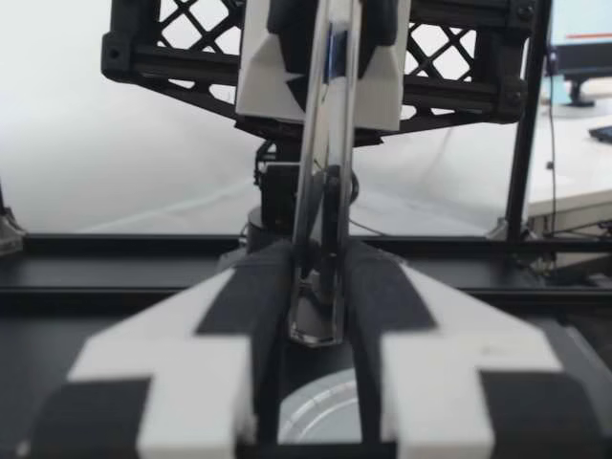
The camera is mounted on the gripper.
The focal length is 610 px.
The surface at (543,220) and the plate located at (315,416): distance?
Straight line: 61.8 centimetres.
The surface at (76,299) and the surface at (20,251): distance?
Straight line: 20.7 centimetres.
The surface at (428,136) and the surface at (88,209): distance?
Straight line: 54.1 centimetres.
The surface at (59,364) and the surface at (316,356): distance?
Straight line: 25.5 centimetres.
Of the plate located at (315,416) and the surface at (76,299), which is a longer way from the camera?
I'd go with the surface at (76,299).
depth of the surface at (20,251)
86.1 centimetres.
Please report the distance between the lens and the surface at (543,220).
Its depth is about 99.5 centimetres.
